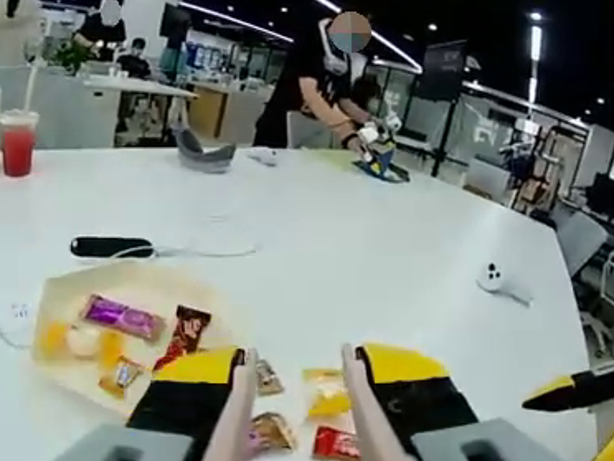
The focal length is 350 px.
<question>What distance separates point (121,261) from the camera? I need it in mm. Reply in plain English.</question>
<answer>362 millimetres from the camera.</answer>
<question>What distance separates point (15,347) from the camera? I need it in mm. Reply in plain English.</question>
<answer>229 millimetres from the camera.</answer>
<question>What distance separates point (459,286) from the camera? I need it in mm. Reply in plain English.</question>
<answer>622 millimetres from the camera.</answer>
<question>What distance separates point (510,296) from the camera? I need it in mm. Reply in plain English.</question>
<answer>628 millimetres from the camera.</answer>
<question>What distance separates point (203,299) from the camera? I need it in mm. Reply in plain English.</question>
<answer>368 millimetres from the camera.</answer>
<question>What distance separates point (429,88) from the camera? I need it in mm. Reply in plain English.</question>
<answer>1961 millimetres from the camera.</answer>
